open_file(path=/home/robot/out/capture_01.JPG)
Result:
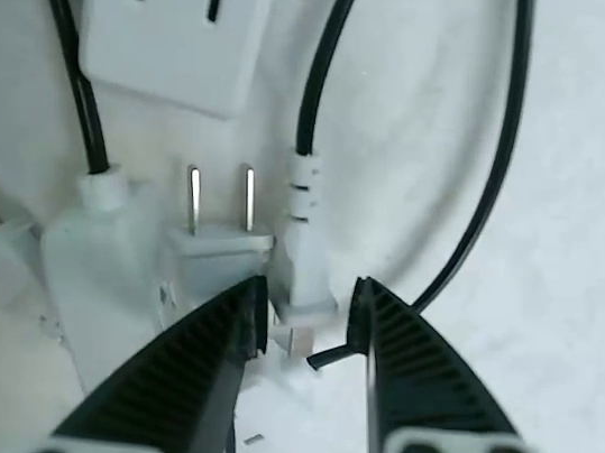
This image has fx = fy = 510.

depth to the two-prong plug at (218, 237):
11.8cm
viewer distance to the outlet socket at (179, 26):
8.4cm
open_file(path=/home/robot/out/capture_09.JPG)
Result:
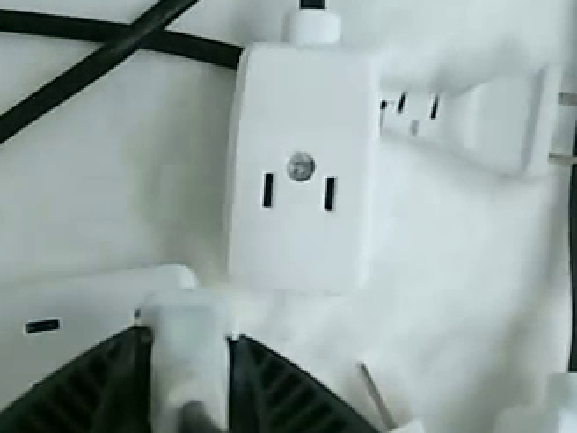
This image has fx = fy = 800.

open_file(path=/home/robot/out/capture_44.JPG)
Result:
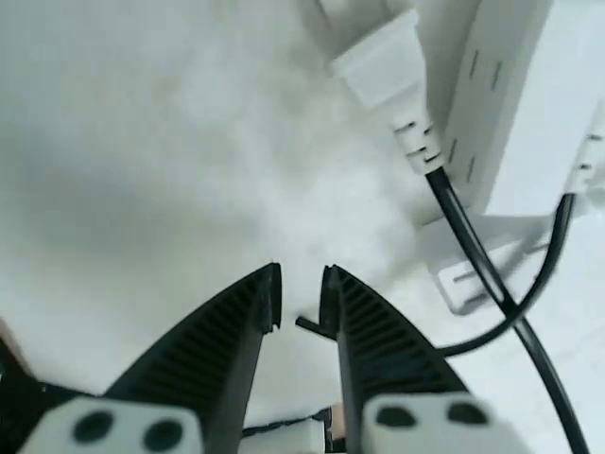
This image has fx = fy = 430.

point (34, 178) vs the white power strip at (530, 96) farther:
Point (34, 178)
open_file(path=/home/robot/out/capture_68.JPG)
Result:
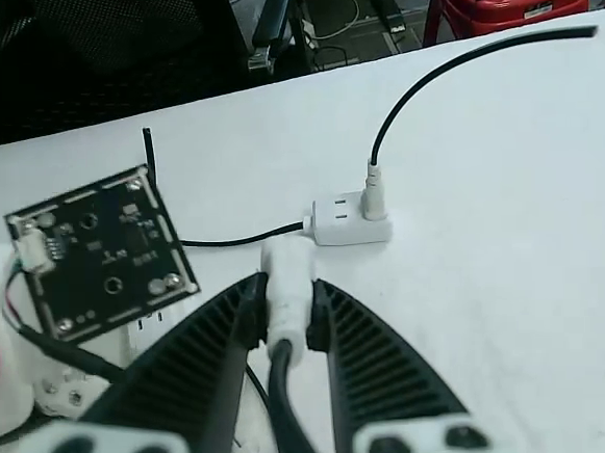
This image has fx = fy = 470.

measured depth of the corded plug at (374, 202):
27.5cm
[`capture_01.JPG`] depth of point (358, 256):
13.4cm
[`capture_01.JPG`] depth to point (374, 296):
11.9cm
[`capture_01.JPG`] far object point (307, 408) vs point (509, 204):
Point (307, 408)
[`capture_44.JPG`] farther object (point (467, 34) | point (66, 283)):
Point (66, 283)
